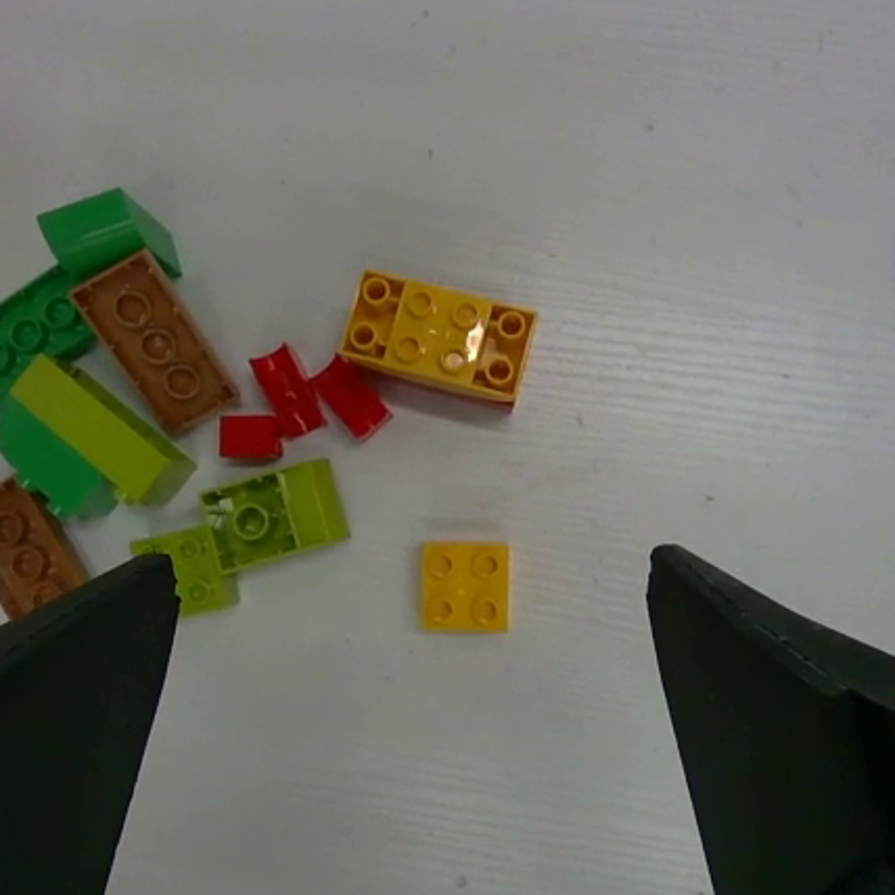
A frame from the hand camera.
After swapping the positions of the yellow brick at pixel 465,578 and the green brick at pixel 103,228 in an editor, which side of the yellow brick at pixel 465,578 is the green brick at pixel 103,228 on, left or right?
Right
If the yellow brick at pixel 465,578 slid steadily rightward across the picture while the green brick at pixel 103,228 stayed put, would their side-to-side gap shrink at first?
No
